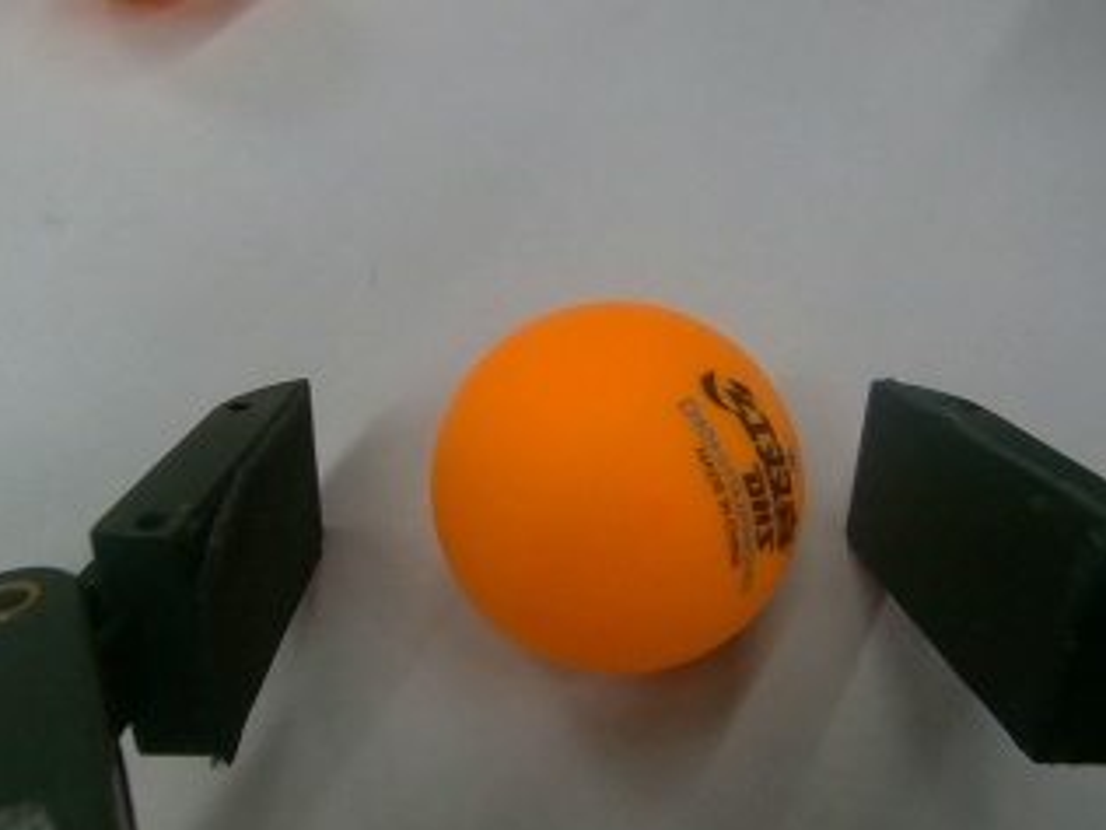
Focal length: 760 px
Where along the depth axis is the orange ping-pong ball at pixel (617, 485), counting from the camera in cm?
6.7 centimeters

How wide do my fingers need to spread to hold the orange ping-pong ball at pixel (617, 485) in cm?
3.6 centimeters

